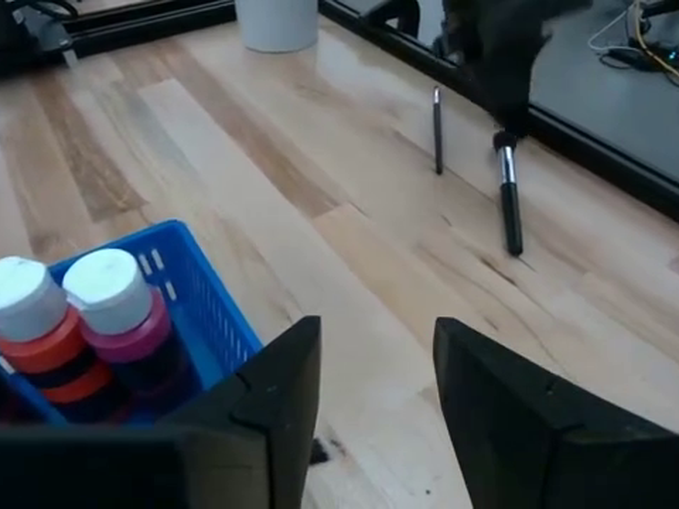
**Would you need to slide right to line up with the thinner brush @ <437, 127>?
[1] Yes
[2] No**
1

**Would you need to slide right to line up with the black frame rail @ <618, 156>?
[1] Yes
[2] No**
1

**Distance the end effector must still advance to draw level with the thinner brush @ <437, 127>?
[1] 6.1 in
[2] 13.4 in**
2

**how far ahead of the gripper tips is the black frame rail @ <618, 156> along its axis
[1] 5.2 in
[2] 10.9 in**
2

